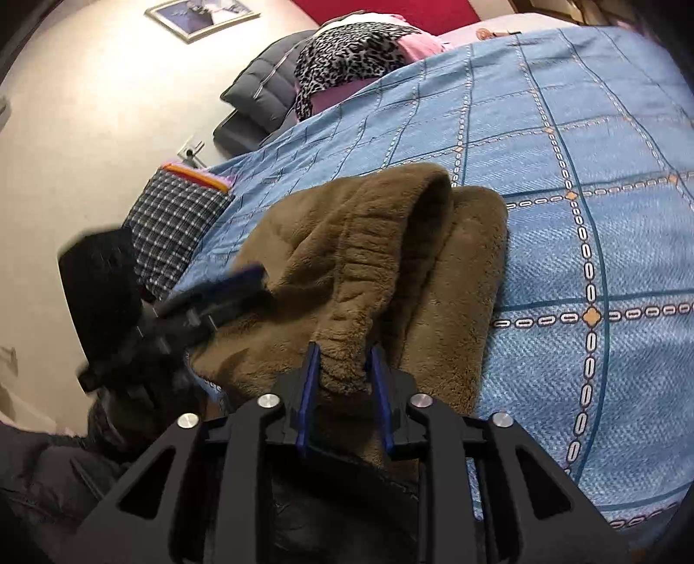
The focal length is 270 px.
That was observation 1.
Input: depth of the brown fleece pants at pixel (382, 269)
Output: I'd estimate 13.5 centimeters.
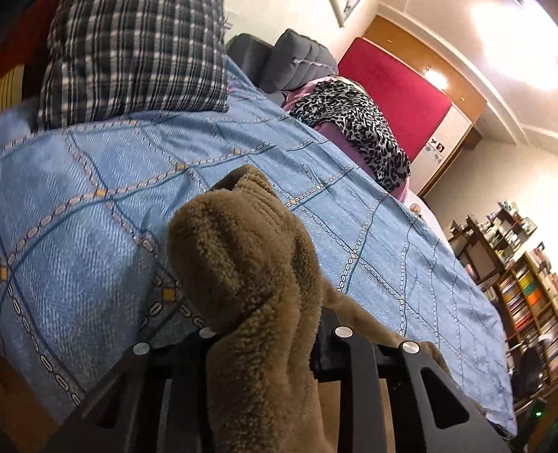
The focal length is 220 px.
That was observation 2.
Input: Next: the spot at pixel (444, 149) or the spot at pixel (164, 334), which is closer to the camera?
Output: The spot at pixel (164, 334) is nearer the lens.
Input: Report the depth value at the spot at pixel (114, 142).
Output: Estimated at 22.2 centimeters.
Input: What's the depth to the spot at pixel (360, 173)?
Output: I'd say 64.4 centimeters.
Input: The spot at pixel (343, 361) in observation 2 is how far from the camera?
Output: Roughly 6.7 centimeters.
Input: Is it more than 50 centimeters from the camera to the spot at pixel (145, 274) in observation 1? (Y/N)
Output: Y
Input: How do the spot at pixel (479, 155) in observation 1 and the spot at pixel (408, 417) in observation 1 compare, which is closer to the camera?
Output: Should be the spot at pixel (408, 417) in observation 1.
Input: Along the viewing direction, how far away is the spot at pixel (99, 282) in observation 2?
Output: It's about 11.4 centimeters away.
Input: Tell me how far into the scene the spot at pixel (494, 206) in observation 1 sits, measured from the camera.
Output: 17.0 centimeters from the camera.
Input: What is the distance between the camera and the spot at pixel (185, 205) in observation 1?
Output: Depth: 80.9 centimeters.
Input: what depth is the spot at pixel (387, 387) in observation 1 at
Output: I'd estimate 9.0 centimeters.
